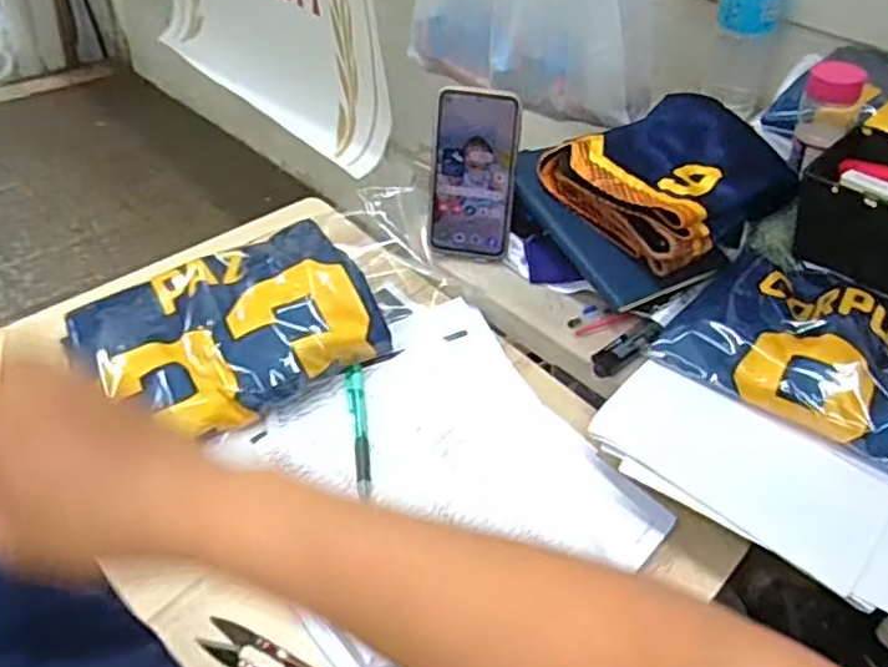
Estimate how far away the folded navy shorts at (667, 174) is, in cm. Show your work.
Edge pixels: (537, 166), (797, 184)
Physical size across the view ≈ 27.4 cm
Size in the image = sqrt((797 - 537)^2 + (184 - 166)^2) = 261 px
Focal length ≈ 720 px
Depth = focal length * physical size / size in the image = 720 * 27.4 / 261 = 75.6 cm
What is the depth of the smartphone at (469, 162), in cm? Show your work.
Edge pixels: (484, 89), (468, 257)
Physical size across the view ≈ 16.7 cm
Size in the image = sqrt((484 - 468)^2 + (257 - 89)^2) = 169 px
Depth = focal length * physical size / size in the image = 720 * 16.7 / 169 = 71.1 cm
